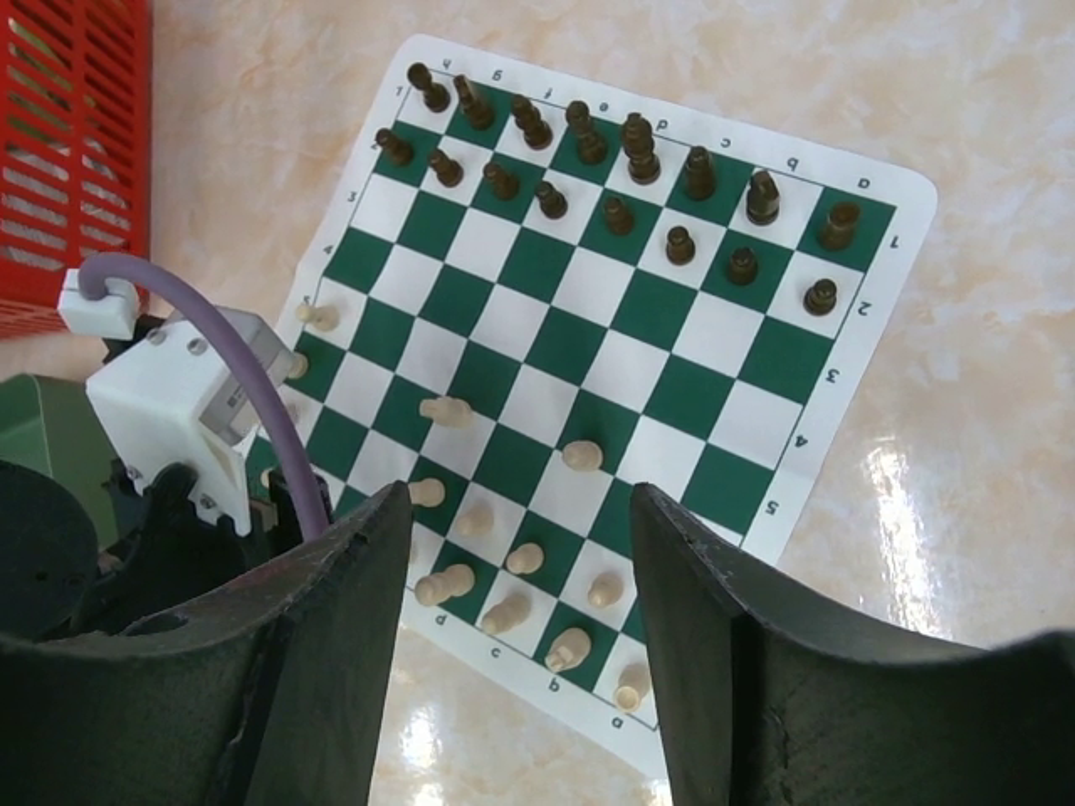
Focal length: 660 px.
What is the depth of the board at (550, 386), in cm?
37.4
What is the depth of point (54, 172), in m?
0.426
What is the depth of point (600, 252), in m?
0.373
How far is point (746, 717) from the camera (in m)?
0.073
